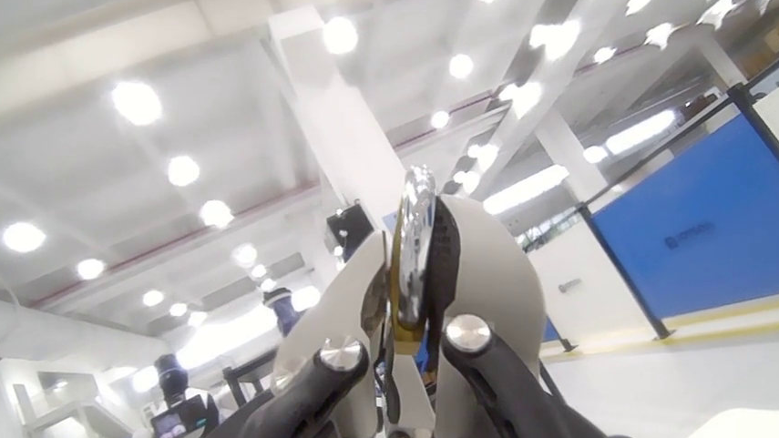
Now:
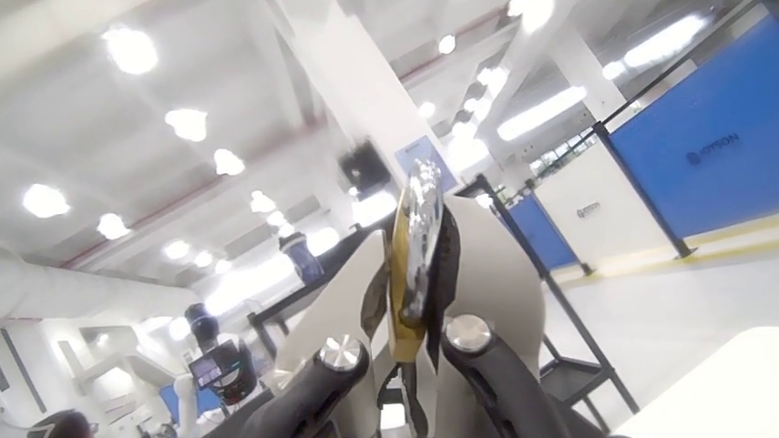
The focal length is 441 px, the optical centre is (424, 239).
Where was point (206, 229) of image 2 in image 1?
[185, 279]
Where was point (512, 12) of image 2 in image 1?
[503, 96]
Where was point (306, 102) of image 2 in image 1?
[301, 164]
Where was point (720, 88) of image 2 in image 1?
[696, 177]
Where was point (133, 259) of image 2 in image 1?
[106, 303]
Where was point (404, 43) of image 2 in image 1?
[400, 115]
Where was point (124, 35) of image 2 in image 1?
[131, 86]
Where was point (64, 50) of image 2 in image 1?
[70, 93]
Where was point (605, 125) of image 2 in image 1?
[587, 205]
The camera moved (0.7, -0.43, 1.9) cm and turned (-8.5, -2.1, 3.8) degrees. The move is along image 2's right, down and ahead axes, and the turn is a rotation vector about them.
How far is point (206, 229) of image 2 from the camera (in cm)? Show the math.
Match in image 1: (185, 279)
Lens distortion: small
Corrected for the turn = (185, 279) rotated by (8.5, 2.1, -3.8) degrees = (208, 228)
Disparity in x = 208 - 206 = 2 px, too small to triangulate
Estimated depth: about 756.7 cm
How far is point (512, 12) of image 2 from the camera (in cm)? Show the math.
Match in image 1: (503, 96)
Lens distortion: small
Corrected for the turn = (503, 96) rotated by (8.5, 2.1, -3.8) degrees = (513, 12)
Disparity in x = 513 - 512 = 1 px, too small to triangulate
Estimated depth: about 690.5 cm
